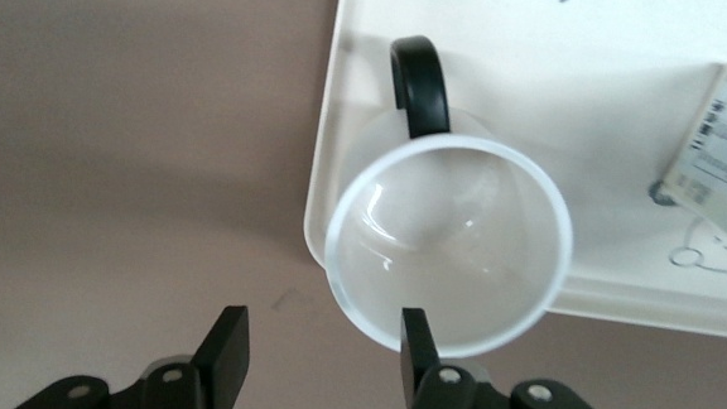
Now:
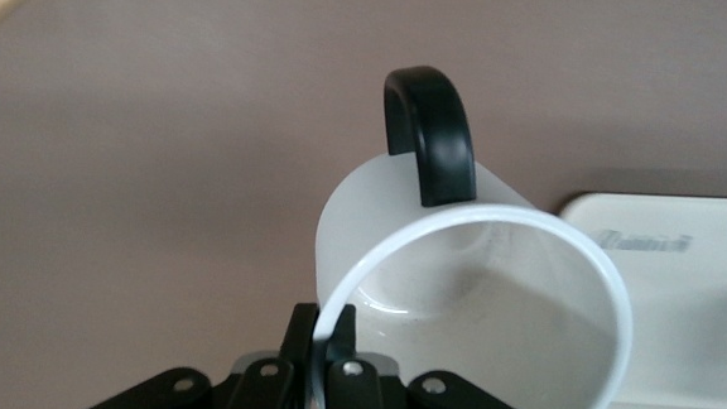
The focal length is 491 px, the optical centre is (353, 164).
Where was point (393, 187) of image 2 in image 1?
moved
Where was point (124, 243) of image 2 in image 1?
out of view
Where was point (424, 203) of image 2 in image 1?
moved
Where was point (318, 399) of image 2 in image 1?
on the gripper
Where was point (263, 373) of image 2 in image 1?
on the gripper
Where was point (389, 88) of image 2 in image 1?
moved
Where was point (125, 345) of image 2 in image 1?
out of view
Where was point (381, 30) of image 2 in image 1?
out of view
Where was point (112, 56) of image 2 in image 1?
out of view
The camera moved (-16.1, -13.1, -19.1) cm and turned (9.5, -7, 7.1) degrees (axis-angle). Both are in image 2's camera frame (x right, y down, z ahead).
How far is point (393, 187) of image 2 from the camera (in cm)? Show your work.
Same point in image 1: it moved, so can't triangulate
Depth ≈ 16.1 cm
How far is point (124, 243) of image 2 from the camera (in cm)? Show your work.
Same point in image 1: out of view, so can't triangulate
Depth ≈ 47.4 cm
